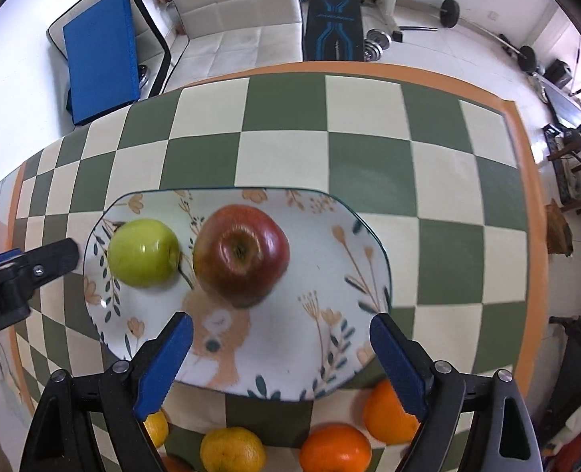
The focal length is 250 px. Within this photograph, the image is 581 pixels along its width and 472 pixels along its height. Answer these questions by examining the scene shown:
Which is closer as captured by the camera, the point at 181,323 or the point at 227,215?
the point at 181,323

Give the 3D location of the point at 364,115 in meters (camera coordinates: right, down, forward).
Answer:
(0.071, -0.115, 0.208)

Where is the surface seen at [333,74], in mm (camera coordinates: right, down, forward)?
(47, -171, 217)

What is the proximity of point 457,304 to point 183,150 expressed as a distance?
0.972 ft

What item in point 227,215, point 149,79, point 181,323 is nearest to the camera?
point 181,323

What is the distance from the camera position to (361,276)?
0.17 metres

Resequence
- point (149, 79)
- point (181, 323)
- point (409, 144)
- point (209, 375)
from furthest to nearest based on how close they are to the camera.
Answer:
point (149, 79)
point (409, 144)
point (209, 375)
point (181, 323)

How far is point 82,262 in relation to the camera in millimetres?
211

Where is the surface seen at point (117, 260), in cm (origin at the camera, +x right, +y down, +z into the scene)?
(-12.8, 1.6, 14.9)

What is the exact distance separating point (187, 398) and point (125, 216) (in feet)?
0.61

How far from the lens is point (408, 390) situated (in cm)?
6.7

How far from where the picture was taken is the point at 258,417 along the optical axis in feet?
0.58

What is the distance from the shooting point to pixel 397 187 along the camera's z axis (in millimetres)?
197

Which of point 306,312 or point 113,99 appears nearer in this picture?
point 306,312

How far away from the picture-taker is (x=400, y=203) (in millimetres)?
195

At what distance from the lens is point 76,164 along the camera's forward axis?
23.3 cm

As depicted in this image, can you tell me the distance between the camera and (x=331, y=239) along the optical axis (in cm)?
18.2

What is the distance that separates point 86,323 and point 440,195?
40.2 cm

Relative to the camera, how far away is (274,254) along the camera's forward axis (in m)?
0.14

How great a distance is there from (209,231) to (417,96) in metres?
0.25

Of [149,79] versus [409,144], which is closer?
[409,144]

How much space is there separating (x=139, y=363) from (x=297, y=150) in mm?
194

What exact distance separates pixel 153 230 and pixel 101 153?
186 millimetres
